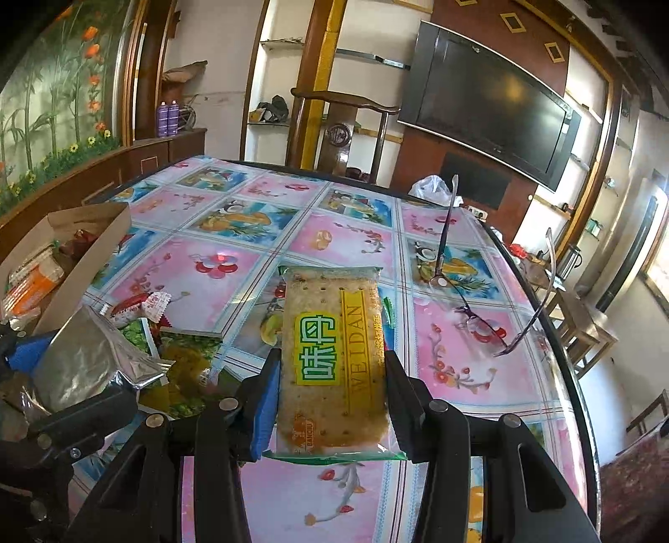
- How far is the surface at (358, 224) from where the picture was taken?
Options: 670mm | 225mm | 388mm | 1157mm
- 388mm
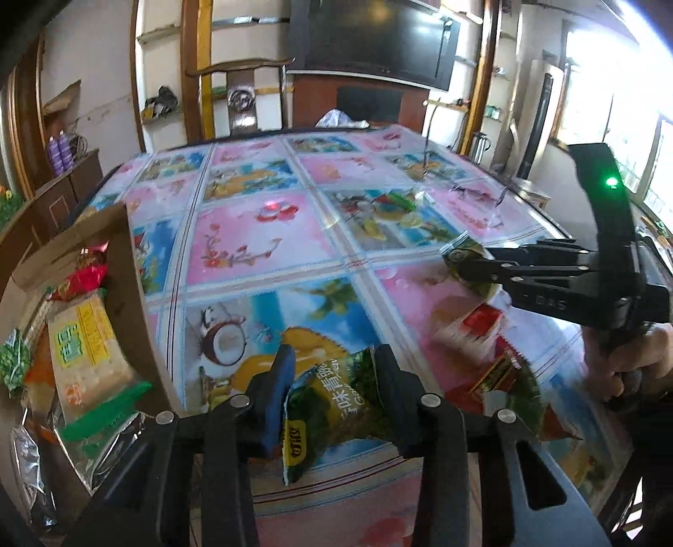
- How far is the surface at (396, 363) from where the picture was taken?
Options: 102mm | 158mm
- 102mm
